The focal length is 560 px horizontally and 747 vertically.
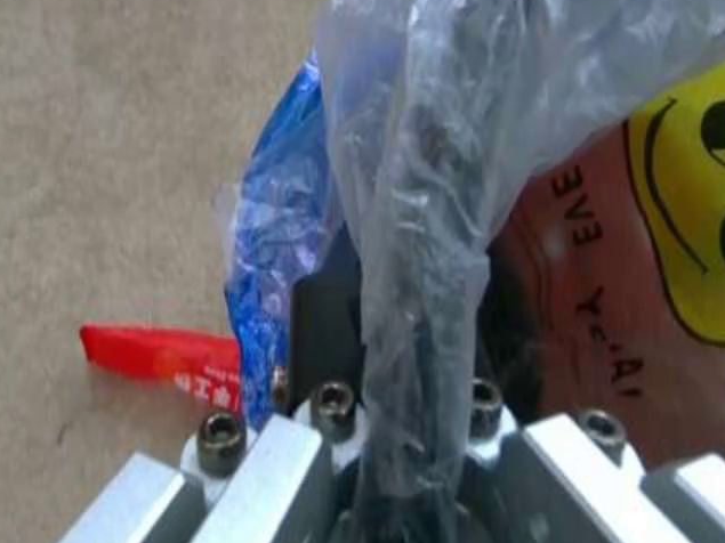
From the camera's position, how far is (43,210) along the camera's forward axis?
1.513 ft

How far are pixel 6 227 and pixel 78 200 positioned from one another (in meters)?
0.060

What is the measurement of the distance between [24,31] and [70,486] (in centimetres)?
35.1

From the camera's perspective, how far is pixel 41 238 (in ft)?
1.477

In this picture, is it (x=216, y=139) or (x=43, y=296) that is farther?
(x=216, y=139)

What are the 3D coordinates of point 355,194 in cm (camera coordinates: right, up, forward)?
(-0.2, 1.3, 12.3)

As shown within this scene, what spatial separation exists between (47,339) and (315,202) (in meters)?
0.352

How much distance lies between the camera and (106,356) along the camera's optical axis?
1.322 feet

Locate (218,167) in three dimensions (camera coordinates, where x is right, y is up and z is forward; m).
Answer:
(-0.143, 0.078, 0.549)

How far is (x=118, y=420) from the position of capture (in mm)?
416

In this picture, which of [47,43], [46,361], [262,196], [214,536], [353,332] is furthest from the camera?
[47,43]

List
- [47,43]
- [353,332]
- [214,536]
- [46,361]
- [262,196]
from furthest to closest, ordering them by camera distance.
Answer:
[47,43]
[46,361]
[262,196]
[353,332]
[214,536]

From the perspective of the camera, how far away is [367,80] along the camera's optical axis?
12.1 centimetres

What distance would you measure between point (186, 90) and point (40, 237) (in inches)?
7.61

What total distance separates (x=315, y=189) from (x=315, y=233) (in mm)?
10

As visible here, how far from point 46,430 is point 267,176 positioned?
1.048 feet

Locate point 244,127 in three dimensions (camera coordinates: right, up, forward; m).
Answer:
(-0.124, 0.115, 0.582)

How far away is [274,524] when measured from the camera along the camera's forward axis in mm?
75

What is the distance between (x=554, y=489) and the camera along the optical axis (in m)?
0.085

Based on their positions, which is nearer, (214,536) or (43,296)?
(214,536)

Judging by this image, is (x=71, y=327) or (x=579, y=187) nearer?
(x=579, y=187)

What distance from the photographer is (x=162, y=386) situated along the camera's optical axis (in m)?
0.440

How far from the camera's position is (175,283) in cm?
48.0
